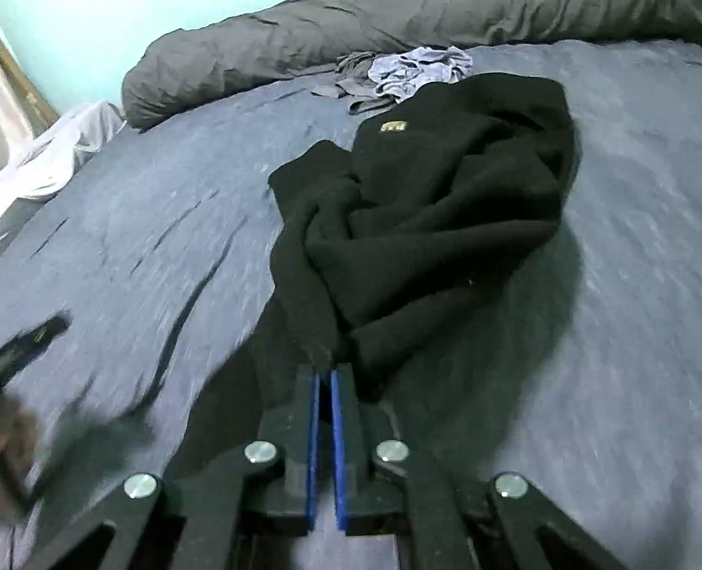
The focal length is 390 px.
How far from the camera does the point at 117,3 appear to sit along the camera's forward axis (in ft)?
3.233

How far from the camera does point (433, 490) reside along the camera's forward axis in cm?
6.7

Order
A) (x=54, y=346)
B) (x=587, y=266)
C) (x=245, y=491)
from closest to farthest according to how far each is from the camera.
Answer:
1. (x=245, y=491)
2. (x=587, y=266)
3. (x=54, y=346)

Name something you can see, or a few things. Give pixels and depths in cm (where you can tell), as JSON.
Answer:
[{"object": "crumpled black fleece garment", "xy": [448, 200]}, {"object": "blue bedspread", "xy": [636, 350], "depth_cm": 22.5}]

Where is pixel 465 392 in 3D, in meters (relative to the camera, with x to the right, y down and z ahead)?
(0.083, 0.077, 0.261)

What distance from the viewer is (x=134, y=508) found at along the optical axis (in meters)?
0.054

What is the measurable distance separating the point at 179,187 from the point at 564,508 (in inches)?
28.44

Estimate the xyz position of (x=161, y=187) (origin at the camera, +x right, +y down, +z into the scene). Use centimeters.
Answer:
(-37.5, -19.5, 68.2)

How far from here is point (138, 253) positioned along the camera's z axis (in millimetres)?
539

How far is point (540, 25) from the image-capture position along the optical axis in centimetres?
58.1

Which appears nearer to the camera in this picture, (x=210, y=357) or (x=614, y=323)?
(x=614, y=323)

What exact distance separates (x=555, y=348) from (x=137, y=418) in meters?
0.387

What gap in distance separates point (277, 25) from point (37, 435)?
0.987m

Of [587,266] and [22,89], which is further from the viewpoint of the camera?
[22,89]

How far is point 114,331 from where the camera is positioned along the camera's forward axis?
43.1cm

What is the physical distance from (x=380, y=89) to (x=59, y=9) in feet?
5.312

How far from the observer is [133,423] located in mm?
329

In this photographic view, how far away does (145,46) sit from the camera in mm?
1139
